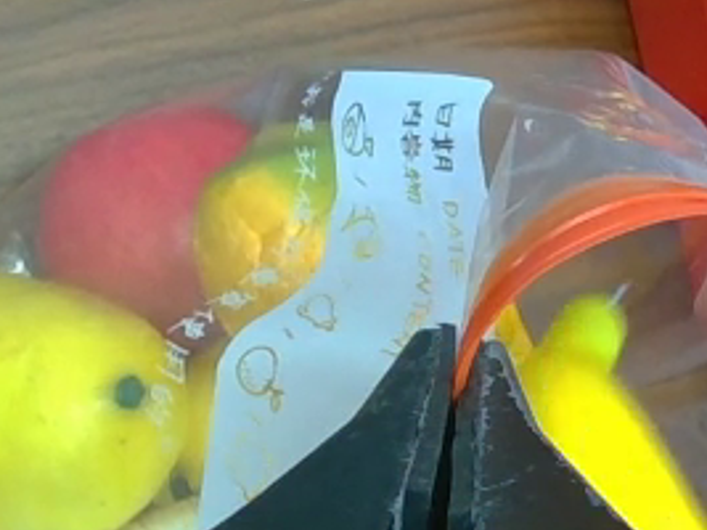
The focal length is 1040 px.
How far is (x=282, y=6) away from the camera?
15.03 inches

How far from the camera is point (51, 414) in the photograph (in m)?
0.239

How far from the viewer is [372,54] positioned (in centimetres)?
39.5

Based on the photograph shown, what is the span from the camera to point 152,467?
241 mm

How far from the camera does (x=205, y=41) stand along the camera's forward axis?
1.209 ft

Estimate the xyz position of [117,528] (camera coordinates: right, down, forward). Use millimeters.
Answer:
(-50, 57, 239)

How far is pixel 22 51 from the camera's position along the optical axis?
0.343 metres

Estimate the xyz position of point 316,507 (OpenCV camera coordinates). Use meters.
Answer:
(-0.003, 0.020, 0.088)

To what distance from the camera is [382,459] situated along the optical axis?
99mm

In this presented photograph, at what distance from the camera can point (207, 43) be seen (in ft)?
1.210

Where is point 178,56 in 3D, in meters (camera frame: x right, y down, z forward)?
(-0.059, -0.072, 0.364)

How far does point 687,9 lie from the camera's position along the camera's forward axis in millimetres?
406
